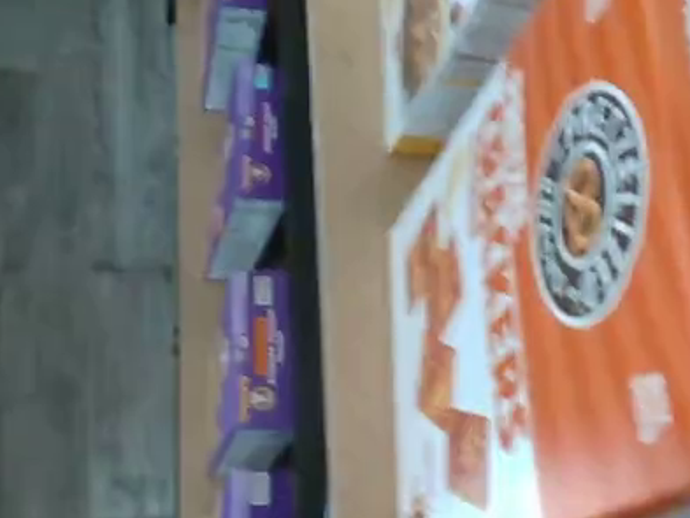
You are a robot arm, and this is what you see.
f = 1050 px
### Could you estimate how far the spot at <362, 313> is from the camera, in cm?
roughly 40.8 centimetres

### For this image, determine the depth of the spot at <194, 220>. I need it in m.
roughly 1.120 metres

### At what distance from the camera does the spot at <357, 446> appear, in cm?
roughly 38.6 centimetres

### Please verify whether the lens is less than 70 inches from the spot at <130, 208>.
yes

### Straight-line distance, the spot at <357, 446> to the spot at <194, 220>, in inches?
roughly 29.9 inches

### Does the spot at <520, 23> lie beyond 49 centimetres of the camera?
no

